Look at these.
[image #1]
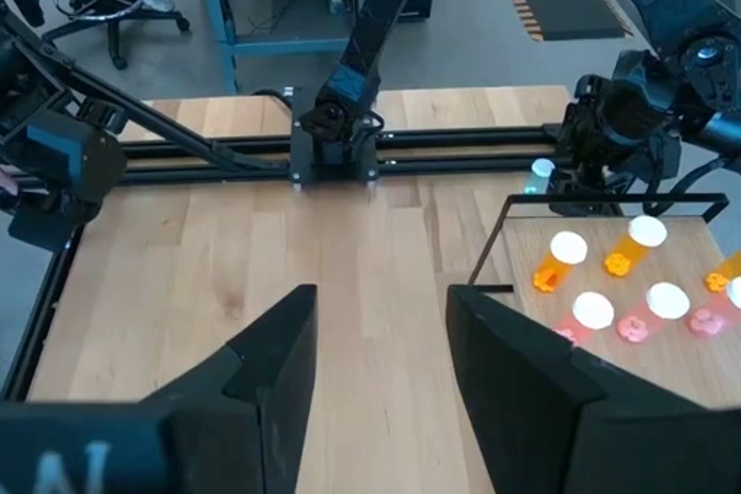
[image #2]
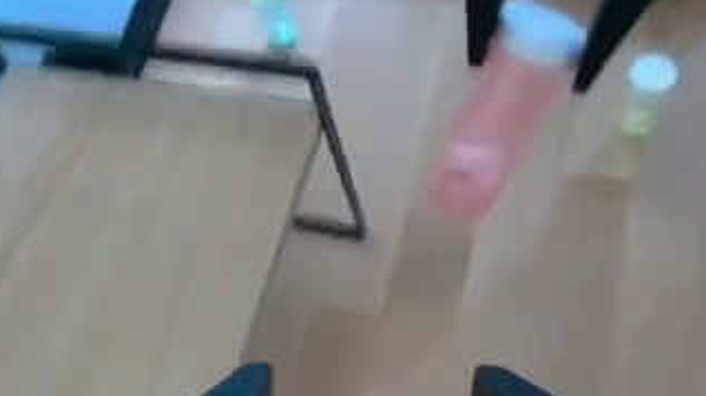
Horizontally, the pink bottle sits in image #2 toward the right.
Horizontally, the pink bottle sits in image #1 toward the right.
